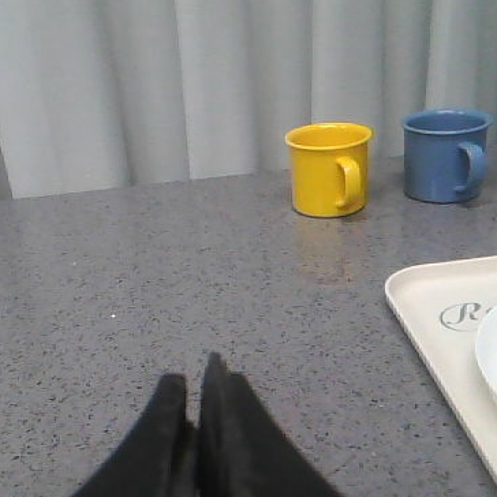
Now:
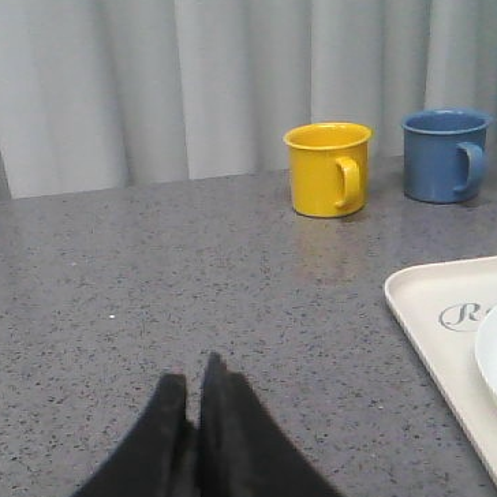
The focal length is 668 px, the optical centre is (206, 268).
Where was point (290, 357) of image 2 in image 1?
[290, 356]
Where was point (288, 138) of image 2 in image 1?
[289, 138]
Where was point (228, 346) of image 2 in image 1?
[229, 345]
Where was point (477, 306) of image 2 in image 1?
[477, 306]
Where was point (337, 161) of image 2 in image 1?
[338, 161]
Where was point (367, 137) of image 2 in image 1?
[368, 137]
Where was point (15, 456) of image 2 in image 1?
[17, 455]
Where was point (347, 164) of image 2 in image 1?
[348, 164]
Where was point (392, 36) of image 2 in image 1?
[393, 36]
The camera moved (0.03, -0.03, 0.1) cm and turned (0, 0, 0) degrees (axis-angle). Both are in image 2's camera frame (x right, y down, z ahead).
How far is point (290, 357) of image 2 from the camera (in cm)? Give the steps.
Same point in image 1: (290, 356)
Lens distortion: small
With the camera's turn undone = (290, 356) rotated by (0, 0, 0) degrees = (290, 356)
Shift in y = 356 - 357 = -1 px, too small to triangulate
Estimated depth ≈ 41.9 cm
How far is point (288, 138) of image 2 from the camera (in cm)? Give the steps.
Same point in image 1: (289, 138)
Lens distortion: small
With the camera's turn undone = (289, 138) rotated by (0, 0, 0) degrees = (289, 138)
Shift in x = 289 - 288 = 1 px, too small to triangulate
Estimated depth ≈ 62.3 cm
